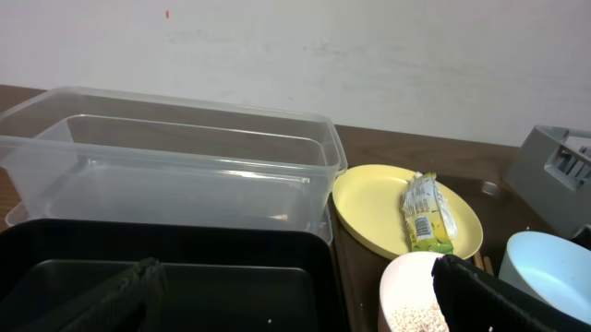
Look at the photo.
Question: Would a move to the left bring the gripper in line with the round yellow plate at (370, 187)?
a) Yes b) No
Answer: b

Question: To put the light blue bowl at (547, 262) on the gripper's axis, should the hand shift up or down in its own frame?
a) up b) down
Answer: b

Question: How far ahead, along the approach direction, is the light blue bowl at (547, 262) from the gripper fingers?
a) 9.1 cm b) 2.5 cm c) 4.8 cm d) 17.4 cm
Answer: d

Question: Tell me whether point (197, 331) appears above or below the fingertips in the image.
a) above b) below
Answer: b

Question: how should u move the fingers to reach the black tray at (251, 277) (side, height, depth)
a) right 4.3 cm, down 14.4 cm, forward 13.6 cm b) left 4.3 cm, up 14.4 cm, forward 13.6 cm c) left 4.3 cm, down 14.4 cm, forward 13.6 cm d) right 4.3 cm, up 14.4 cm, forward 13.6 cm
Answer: c

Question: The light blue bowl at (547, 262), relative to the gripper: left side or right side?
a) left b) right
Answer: b

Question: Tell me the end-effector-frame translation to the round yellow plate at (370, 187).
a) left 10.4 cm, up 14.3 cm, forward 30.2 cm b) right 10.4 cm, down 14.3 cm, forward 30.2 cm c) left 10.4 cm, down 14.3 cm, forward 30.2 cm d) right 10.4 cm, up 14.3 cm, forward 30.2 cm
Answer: b

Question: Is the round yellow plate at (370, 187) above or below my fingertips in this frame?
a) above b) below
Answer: a

